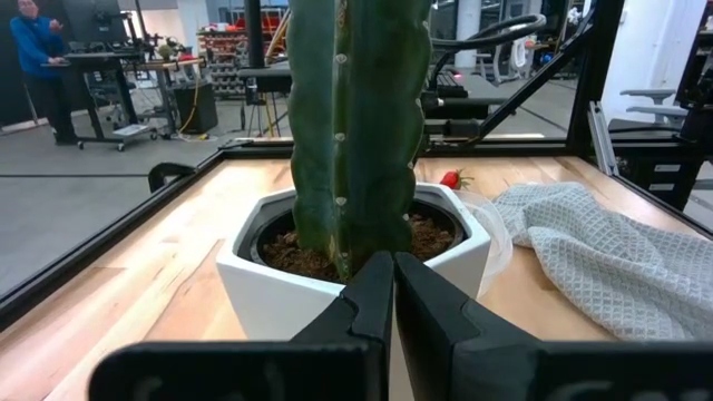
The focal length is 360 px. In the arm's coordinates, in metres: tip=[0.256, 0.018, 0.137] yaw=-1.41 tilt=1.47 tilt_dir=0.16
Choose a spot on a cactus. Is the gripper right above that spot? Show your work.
Cactus: pixel (357, 123)
Going straight down, the gripper lands: below the image
Offset right in the image ≈ -0.011 m
Offset up in the image ≈ 0.065 m
Image right, in the arm's axes = (cos(yaw), sin(yaw)) = (cos(-1.41), sin(-1.41)) = (0.160, -0.987)
Image up, in the arm's axes = (-sin(yaw), cos(yaw)) = (0.987, 0.160)
Move = offset right × image right + offset up × image up = -0.011 × (0.160, -0.987) + 0.065 × (0.987, 0.160) = (0.062, 0.021) m
Goal = tip + move = (0.256, 0.018) + (0.062, 0.021) = (0.318, 0.039) m
Distance to move = √(0.062² + 0.021²) = 0.065 m
Lined up (within 0.02 m)? 0.065 ≥ 0.02, so no
